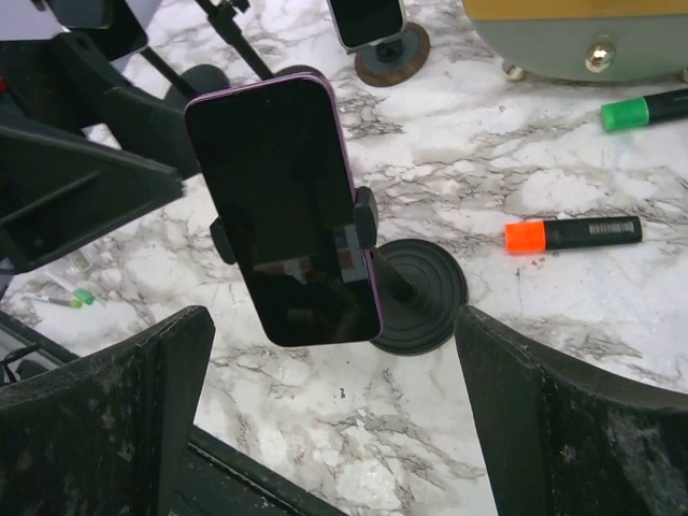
The orange highlighter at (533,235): nearer than 50 centimeters to the end effector's fingertips?
Yes.

Does the black phone stand at (388,63) appear on the left or right relative to the tool tip?
For the black phone stand at (388,63), it's right.

How far is the black phone stand at (388,63) in front of your fingers, counting only the gripper's forward direction?
About 41.7 centimeters.

Need to know: does aligning with the green marker at (668,106) require a leftward move of the jaws?
No.

